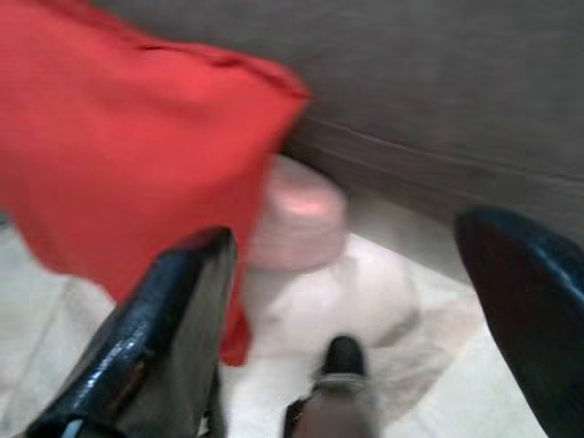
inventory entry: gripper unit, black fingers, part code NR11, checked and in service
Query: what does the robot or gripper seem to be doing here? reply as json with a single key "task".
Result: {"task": "reaching toward a pinkish round object on the floor"}
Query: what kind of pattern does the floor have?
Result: pale with greyish-beige, marble-like patches
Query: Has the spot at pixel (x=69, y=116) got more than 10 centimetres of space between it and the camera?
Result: yes
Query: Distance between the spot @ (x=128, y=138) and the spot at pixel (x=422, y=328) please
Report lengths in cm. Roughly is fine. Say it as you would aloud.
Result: fifty-five centimetres
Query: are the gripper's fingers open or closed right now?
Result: they're open, with a wide gap between them.
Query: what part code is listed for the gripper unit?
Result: the part code listed is NR11.
